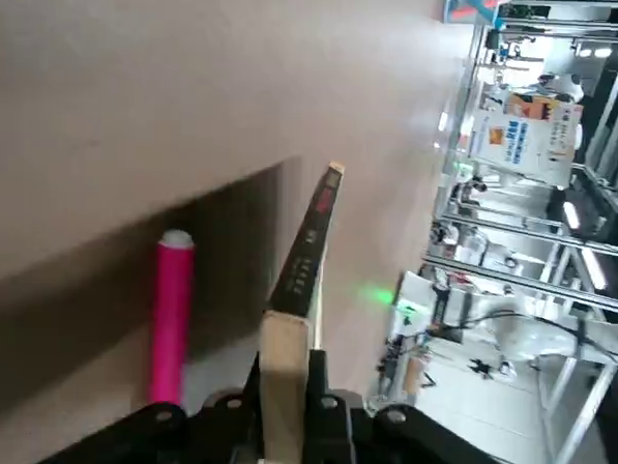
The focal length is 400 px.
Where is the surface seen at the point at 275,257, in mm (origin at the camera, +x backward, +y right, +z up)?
(-324, -27, -21)

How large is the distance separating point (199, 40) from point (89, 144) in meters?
0.076

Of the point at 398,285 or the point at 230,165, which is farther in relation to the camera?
the point at 398,285

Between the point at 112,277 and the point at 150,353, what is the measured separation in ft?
0.182

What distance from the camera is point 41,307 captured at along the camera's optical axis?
14.5cm

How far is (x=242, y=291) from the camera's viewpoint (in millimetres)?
286

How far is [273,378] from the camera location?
110 millimetres

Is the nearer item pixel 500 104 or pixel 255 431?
pixel 255 431

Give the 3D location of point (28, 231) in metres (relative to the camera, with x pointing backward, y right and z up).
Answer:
(-0.135, -0.094, 0.000)

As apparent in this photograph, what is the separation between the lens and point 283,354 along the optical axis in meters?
0.108

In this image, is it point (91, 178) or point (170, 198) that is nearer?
point (91, 178)

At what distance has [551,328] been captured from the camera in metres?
1.023

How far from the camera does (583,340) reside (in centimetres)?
100.2

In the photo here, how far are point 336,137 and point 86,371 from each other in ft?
0.973

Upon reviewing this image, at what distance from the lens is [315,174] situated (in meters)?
0.363

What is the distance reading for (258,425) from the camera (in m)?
0.115

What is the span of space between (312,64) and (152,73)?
0.166 meters
